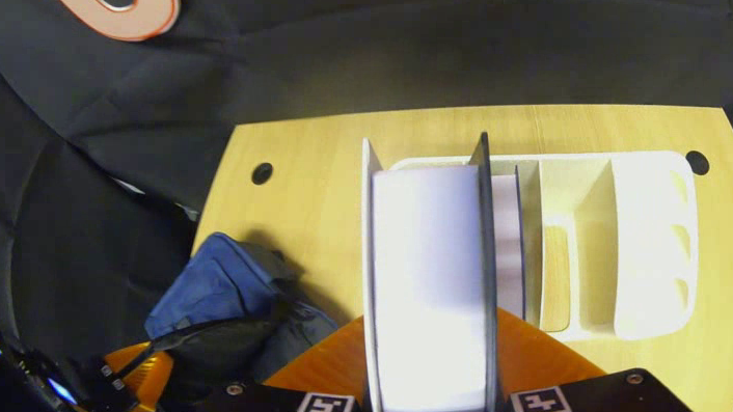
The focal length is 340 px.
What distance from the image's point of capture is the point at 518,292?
0.731 ft

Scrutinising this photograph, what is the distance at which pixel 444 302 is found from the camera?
0.097 metres

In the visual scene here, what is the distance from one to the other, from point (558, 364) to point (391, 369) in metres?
0.051

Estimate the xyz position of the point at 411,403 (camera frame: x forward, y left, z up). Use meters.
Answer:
(0.087, -0.011, -0.068)

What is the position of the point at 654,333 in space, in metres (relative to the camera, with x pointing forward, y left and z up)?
(0.231, -0.284, -0.155)

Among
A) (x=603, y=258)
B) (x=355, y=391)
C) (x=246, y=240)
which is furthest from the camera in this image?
(x=246, y=240)

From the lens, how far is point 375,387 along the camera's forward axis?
0.085 metres

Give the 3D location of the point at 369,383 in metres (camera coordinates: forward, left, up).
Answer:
(0.088, 0.001, -0.059)

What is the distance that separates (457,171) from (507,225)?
0.164 m

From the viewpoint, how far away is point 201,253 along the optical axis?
1.543ft

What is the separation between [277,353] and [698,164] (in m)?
0.765

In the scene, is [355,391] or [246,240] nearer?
[355,391]

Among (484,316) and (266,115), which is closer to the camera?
(484,316)

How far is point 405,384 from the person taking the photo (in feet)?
0.294

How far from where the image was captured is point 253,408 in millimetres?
69

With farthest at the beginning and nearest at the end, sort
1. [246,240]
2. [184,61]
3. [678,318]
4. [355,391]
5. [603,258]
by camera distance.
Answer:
[246,240] > [184,61] > [603,258] > [678,318] > [355,391]

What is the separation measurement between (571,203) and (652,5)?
0.980 ft

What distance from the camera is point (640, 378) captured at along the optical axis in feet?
0.185

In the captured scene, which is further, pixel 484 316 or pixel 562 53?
pixel 562 53

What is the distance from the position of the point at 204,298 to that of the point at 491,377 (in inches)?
19.37

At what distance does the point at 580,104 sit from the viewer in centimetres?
47.3

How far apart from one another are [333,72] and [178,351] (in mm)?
455

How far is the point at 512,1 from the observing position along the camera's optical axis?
0.260 metres
